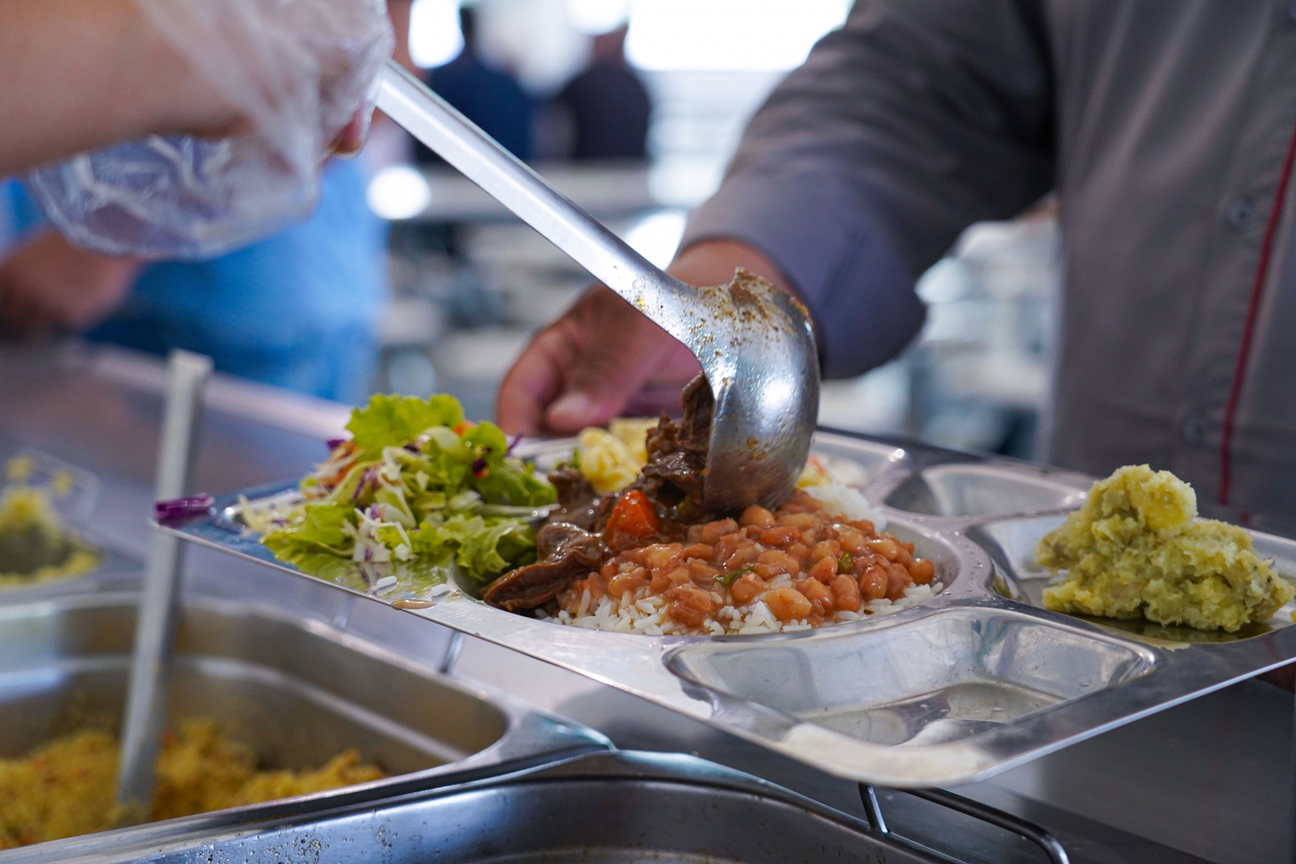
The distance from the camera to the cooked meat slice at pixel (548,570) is 21.3 in.
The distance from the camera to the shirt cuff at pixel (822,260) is 31.0 in.
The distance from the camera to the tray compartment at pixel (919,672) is 18.9 in.
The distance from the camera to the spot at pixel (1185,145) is 29.2 in.
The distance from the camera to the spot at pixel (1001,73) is 33.1 in.
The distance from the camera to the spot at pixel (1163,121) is 29.7 in.
